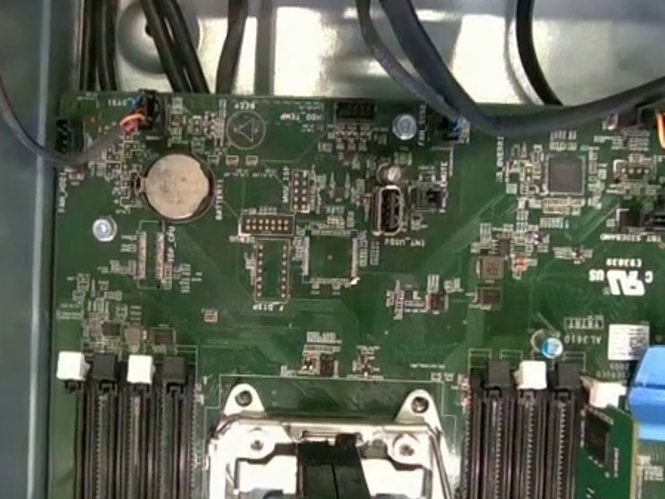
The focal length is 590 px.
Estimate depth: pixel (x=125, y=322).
around 18.5 centimetres
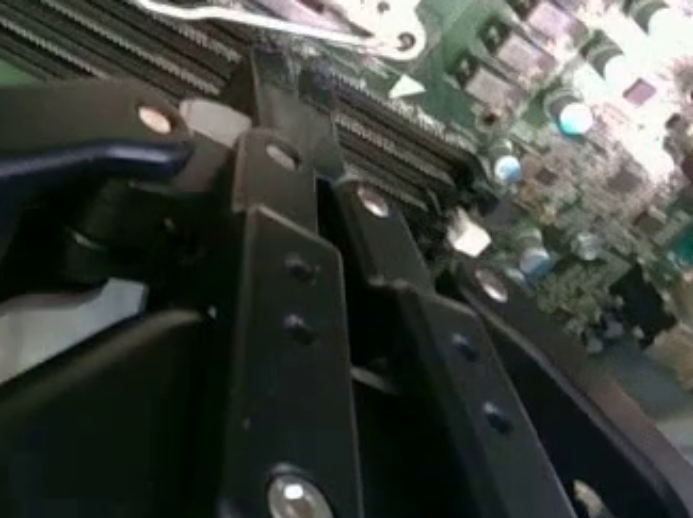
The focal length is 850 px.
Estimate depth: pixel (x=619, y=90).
around 21.6 centimetres
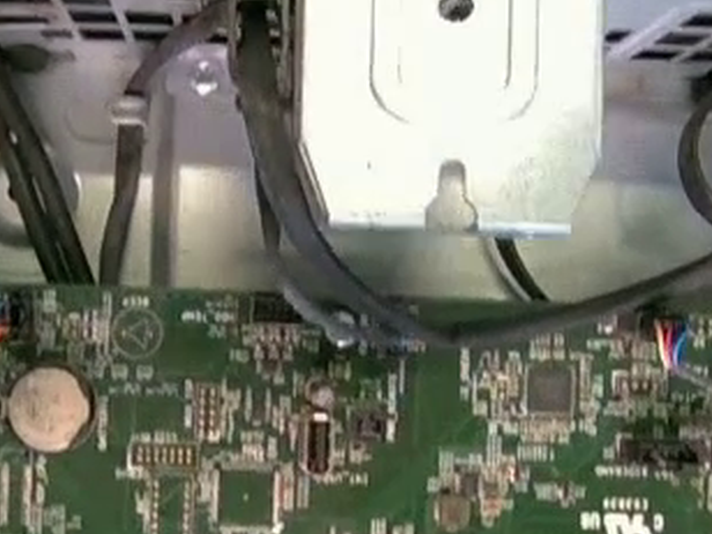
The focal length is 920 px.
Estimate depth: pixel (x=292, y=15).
around 16.3 centimetres
